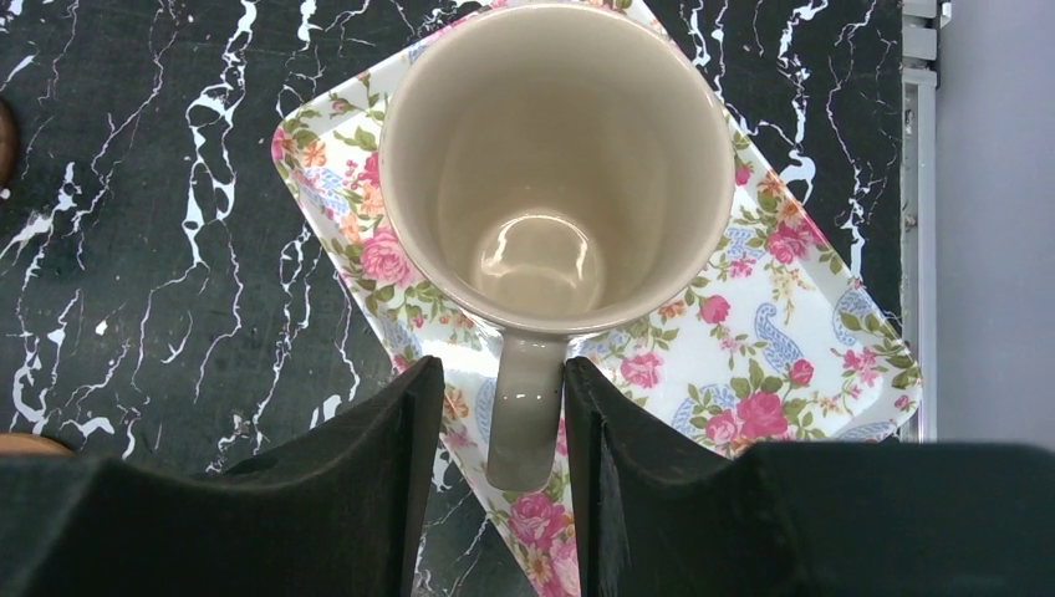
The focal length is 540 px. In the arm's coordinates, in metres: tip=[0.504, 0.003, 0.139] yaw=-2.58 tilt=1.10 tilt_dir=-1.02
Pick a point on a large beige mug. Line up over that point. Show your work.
Large beige mug: pixel (559, 148)
Going straight down, the gripper lands at: (500, 368)
Offset right in the image ≈ 0.018 m
Offset up in the image ≈ 0.072 m
Image right, in the arm's axes = (cos(yaw), sin(yaw)) = (cos(-2.58), sin(-2.58)) = (-0.846, -0.533)
Image up, in the arm's axes = (-sin(yaw), cos(yaw)) = (0.533, -0.846)
Move = offset right * image right + offset up * image up = 0.018 * (-0.846, -0.533) + 0.072 * (0.533, -0.846) = (0.023, -0.071) m
Target = tip + move = (0.504, 0.003) + (0.023, -0.071) = (0.527, -0.068) m
Distance to move = sqrt(0.023^2 + (-0.071)^2) = 0.075 m
Lined up to begin with (within 0.02 m)? 0.075 >= 0.02, so no
